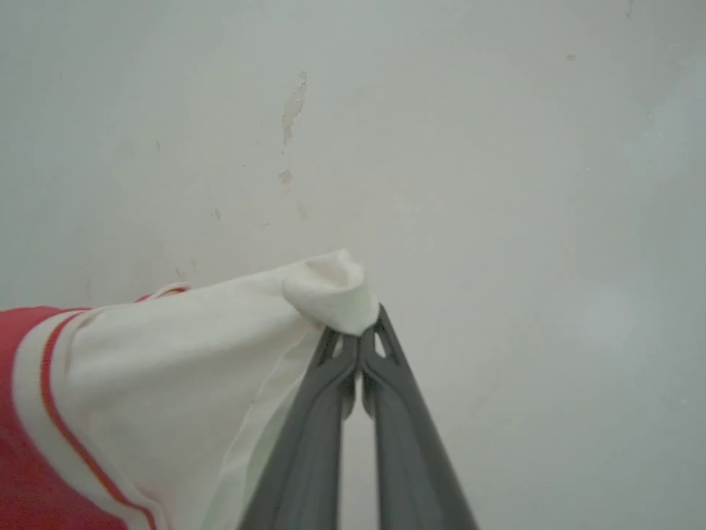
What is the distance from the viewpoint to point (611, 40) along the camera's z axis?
0.338m

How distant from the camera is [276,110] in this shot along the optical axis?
41.2 cm

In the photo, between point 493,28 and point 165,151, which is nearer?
point 493,28

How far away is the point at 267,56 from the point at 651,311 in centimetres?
48.4

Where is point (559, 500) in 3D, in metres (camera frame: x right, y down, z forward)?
(0.212, 0.243, 0.361)

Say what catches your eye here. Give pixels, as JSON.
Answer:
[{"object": "garment", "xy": [135, 383]}]

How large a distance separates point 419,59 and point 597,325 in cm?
32.5

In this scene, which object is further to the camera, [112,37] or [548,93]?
[112,37]

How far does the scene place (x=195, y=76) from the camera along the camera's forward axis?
433 millimetres

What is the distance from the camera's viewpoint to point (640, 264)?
1.101ft

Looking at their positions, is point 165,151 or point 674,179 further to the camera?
point 165,151

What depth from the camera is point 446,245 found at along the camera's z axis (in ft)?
1.238

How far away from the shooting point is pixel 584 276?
13.69 inches

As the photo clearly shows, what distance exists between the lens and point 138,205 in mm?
462

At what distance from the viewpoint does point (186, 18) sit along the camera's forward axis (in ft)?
1.426

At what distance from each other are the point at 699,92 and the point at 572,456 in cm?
37.0

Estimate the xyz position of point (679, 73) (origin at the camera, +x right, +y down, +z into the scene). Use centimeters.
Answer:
(30.7, -18.0, 31.9)

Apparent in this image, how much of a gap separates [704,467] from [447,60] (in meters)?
0.477
